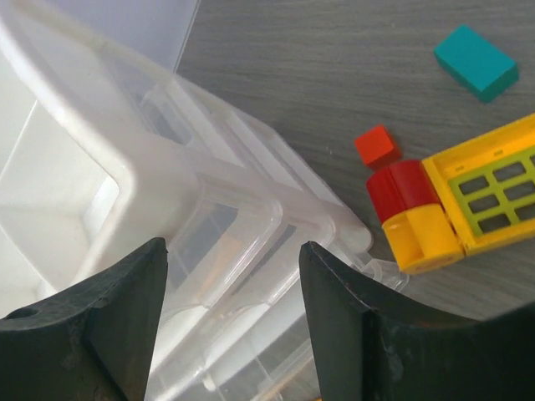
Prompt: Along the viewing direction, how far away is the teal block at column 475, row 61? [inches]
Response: approx. 9.6 inches

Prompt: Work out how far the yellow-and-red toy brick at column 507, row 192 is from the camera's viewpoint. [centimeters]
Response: approx. 23.8 centimeters

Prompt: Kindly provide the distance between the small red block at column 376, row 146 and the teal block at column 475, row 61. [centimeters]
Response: approx. 8.4 centimeters

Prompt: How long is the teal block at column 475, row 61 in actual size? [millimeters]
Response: approx. 55 millimeters

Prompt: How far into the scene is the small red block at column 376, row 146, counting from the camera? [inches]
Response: approx. 11.0 inches

